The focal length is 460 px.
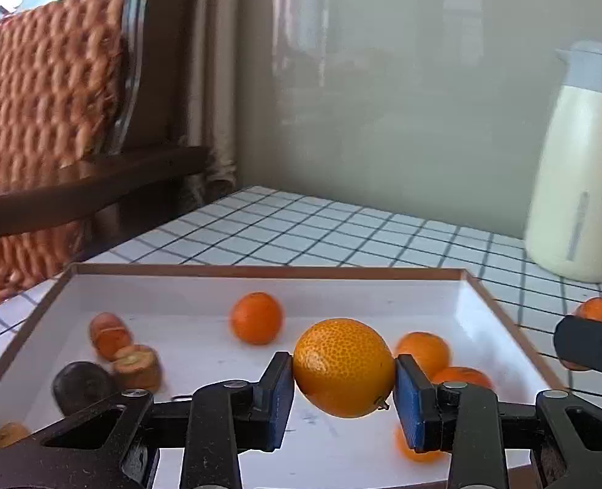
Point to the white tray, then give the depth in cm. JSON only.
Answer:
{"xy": [492, 316], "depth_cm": 31.2}

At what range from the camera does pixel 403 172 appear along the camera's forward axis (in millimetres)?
662

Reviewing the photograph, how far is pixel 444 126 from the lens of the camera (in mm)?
612

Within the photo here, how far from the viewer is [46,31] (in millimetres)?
678

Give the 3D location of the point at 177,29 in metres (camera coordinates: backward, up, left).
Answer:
(-0.650, 0.338, 0.201)

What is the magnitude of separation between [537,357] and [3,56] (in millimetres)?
1053

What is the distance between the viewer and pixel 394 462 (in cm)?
23.1

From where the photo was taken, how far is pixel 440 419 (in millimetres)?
95

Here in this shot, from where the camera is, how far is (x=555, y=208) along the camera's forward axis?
45.1 cm

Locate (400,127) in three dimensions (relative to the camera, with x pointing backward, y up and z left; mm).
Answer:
(-643, 172, -144)

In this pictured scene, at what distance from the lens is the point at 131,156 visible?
0.600 m

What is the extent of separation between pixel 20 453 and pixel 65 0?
84.4 cm

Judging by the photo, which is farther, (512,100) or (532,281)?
(512,100)

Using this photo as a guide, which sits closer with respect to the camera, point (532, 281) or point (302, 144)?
point (532, 281)

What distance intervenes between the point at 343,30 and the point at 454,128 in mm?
223

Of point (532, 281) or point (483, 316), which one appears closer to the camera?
point (483, 316)

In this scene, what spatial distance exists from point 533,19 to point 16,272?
0.940 metres

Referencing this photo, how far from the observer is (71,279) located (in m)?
0.338
